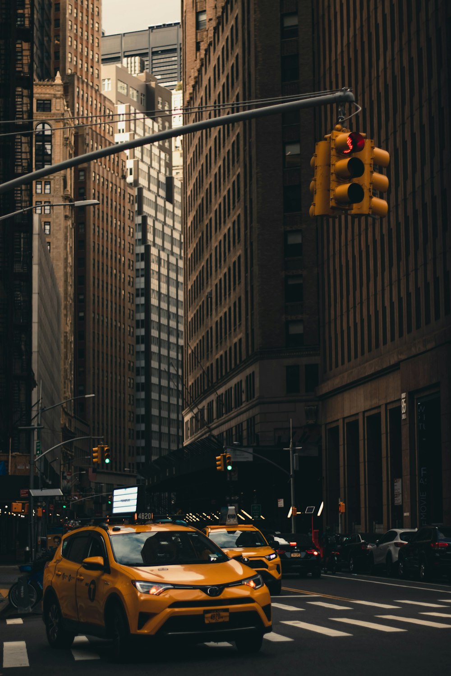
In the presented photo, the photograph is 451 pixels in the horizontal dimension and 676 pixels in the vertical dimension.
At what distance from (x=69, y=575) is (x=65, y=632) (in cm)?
79

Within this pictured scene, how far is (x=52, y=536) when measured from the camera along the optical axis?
148 feet

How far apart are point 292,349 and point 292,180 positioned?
42.6 ft

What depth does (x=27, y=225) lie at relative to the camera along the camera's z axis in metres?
76.4

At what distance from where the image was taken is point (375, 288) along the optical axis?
60.6 meters

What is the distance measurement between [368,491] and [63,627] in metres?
48.4

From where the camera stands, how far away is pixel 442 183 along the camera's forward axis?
4981 centimetres

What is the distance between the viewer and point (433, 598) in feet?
77.2

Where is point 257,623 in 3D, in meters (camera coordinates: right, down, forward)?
(0.37, 3.32, 12.15)

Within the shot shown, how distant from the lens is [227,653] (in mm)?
12992

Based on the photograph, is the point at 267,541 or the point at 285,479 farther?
the point at 285,479

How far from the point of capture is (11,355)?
70375 mm

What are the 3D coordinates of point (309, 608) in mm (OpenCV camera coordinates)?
(1657, 5334, 20641)

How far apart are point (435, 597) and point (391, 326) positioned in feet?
113

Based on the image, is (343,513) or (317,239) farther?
(317,239)

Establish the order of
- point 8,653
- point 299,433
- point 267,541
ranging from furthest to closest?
point 299,433
point 267,541
point 8,653

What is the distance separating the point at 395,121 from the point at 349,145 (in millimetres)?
45992

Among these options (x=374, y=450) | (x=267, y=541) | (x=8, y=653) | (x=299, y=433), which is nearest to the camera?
(x=8, y=653)

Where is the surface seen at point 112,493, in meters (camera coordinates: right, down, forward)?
(-7.02, 9.72, 65.38)

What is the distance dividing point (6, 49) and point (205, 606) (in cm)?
6287

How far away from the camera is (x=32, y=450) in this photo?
171 feet

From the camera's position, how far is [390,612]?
19.2m

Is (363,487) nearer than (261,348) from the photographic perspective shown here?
Yes
